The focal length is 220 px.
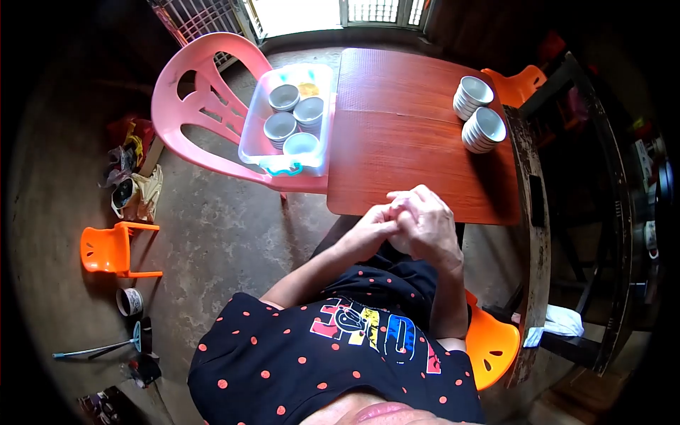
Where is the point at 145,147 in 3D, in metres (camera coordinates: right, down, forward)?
(-1.377, -0.450, 1.027)

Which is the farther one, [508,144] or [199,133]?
[199,133]

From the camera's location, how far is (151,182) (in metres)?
1.09

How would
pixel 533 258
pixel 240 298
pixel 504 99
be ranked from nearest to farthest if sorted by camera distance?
pixel 240 298 → pixel 533 258 → pixel 504 99

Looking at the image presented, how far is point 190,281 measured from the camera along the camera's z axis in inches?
40.94

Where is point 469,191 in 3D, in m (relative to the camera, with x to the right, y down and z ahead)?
(0.348, -0.052, 0.510)

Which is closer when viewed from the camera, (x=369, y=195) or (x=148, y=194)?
(x=369, y=195)

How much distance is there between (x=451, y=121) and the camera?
1.808 ft

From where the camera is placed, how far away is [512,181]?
51.3 cm

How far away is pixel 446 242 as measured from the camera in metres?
0.28

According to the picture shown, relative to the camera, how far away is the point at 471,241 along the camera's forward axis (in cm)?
106.4

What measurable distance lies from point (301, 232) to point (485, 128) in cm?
92.1

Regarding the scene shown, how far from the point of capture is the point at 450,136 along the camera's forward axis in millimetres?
542

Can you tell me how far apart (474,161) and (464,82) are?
22.5 cm

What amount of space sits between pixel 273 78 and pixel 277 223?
2.370ft

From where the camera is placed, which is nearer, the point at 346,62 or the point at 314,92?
the point at 346,62

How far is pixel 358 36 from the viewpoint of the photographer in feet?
3.89

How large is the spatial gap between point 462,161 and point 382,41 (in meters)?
1.27

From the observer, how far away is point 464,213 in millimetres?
506

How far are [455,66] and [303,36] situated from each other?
3.856 ft

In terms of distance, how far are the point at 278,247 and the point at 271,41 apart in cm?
147.5

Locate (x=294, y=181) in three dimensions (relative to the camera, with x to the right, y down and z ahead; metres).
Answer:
(-0.144, -0.092, 0.675)

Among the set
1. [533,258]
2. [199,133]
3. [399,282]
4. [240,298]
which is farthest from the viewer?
[199,133]
